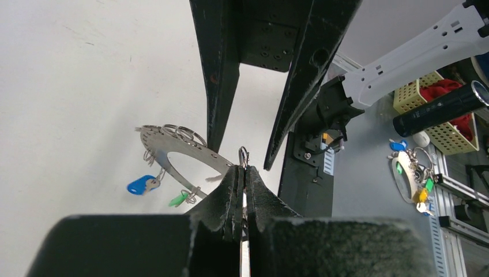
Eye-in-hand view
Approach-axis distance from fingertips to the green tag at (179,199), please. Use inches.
In the gripper's forward direction, the gap from the tips to the green tag at (179,199) measures 4.0 in.
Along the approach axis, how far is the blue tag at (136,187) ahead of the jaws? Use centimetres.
The forward distance from the fingertips along the approach axis to the blue tag at (136,187) is 10.5 cm.
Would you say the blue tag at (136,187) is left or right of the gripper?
To grasp the blue tag at (136,187), the jaws have to slide left.
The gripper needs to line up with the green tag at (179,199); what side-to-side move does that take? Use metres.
To be in line with the green tag at (179,199), the fingertips should slide 0.108 m to the left.
